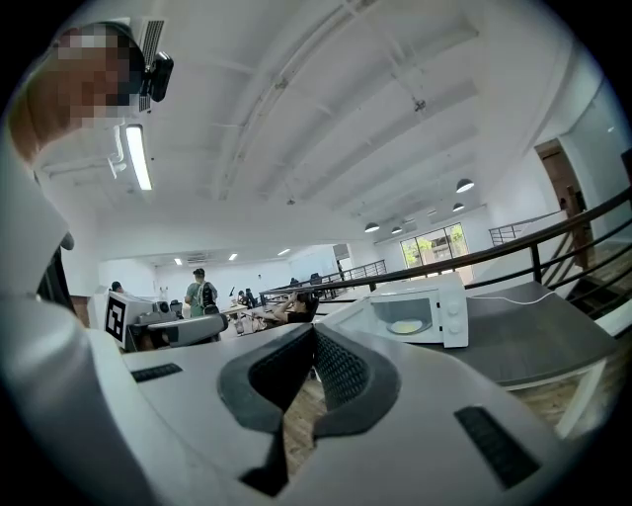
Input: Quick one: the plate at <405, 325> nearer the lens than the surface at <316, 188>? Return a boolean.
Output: true
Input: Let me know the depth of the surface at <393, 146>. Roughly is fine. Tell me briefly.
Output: Its depth is about 3.2 m.
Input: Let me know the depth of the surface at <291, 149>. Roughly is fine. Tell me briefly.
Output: About 2.9 m.
